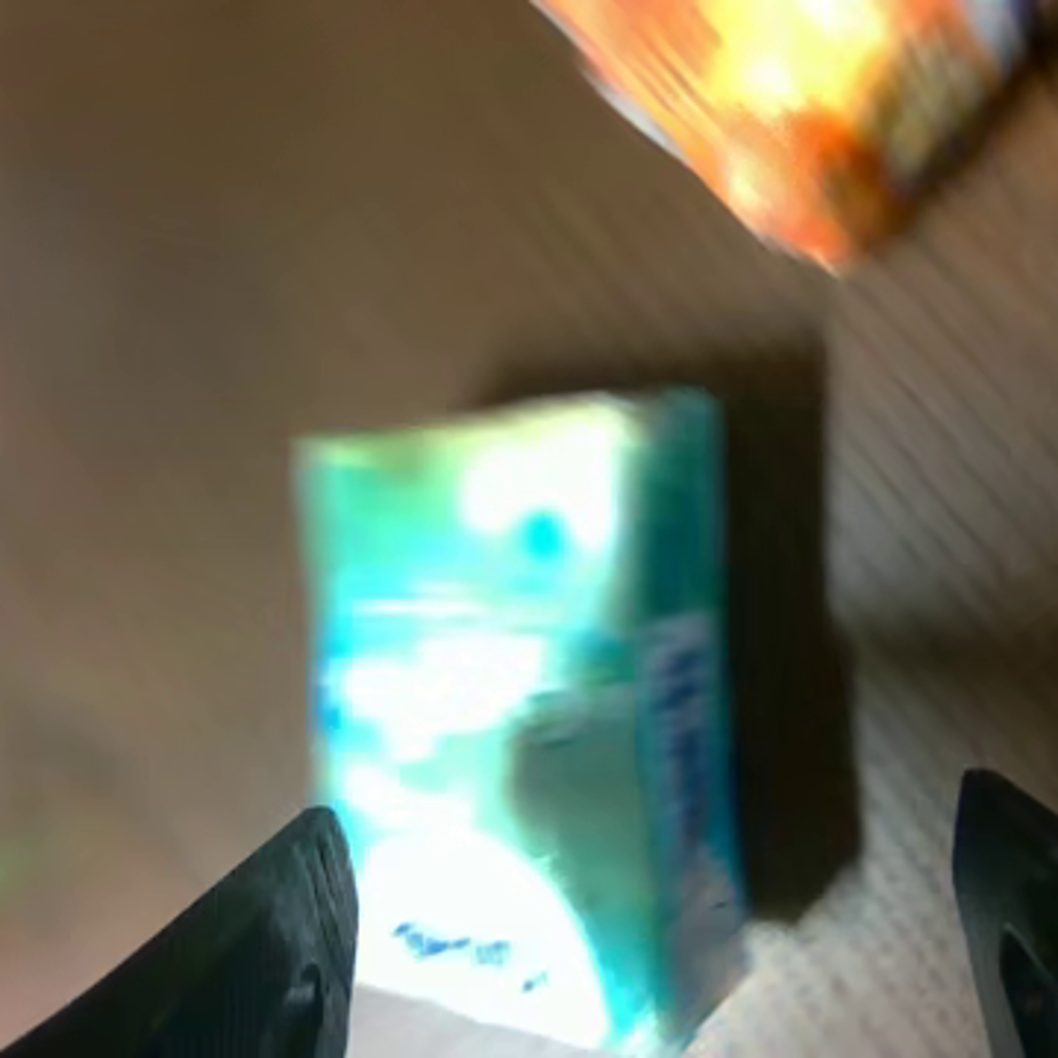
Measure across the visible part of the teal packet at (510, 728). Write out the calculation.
Physical size: about 5.4 cm
Opposite edges: (317, 739), (728, 717)
Apparent size = sqrt((728 - 317)^2 + (739 - 717)^2) = 412 px
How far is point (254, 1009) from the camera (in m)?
0.07
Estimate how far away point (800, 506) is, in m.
0.12
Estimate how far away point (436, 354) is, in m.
0.15
